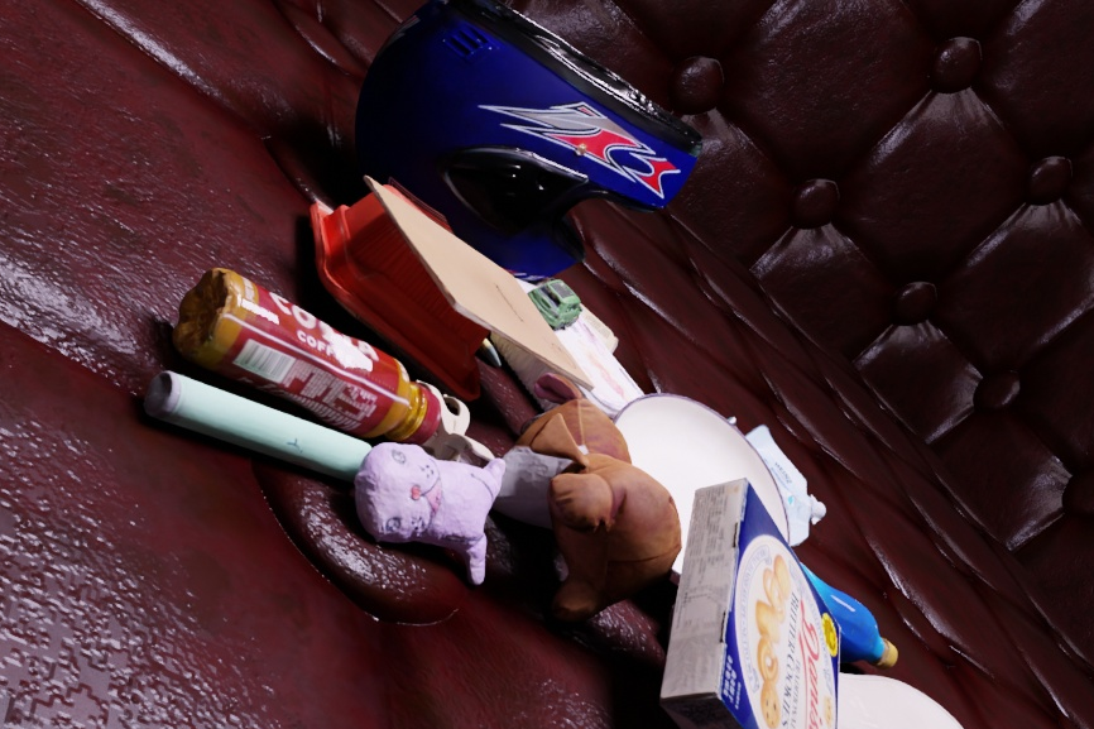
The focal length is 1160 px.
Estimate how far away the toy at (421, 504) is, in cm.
70.9
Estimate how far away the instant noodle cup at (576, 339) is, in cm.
111.9
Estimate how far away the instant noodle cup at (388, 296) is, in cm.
94.2
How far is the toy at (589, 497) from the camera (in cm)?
83.2
